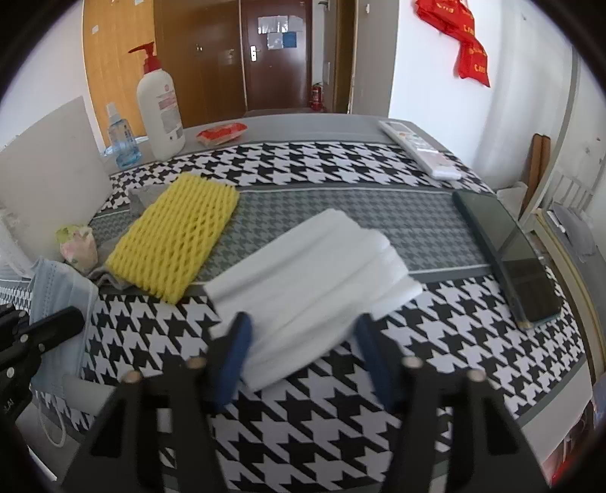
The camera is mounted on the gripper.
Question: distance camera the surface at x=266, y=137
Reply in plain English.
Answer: Maybe 12.4 inches.

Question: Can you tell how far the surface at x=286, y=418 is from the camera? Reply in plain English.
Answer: Somewhere near 3.7 inches.

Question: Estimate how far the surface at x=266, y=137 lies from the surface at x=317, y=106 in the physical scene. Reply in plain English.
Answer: About 133.3 inches.

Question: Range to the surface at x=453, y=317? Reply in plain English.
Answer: 5.0 inches, roughly.

